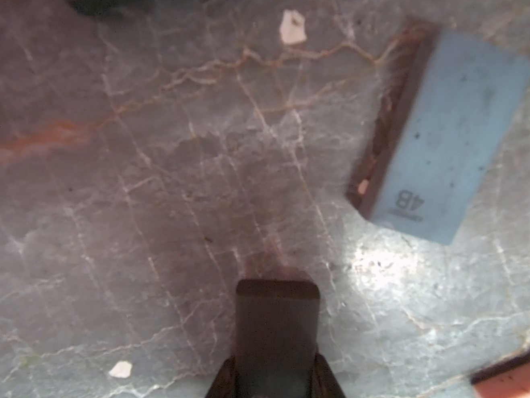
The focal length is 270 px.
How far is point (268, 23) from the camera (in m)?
0.067
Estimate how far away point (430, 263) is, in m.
0.085
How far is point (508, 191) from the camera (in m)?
0.079
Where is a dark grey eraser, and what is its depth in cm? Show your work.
Location: (468, 81)
Endpoints: (393, 118), (493, 157)
Span in the image = √((493 − 393)² + (157 − 118)²) = 107 px
Physical span ≈ 2.6 cm
Depth = focal length × physical span ÷ span in the image = 270 × 2.6 ÷ 107 = 6.6 cm
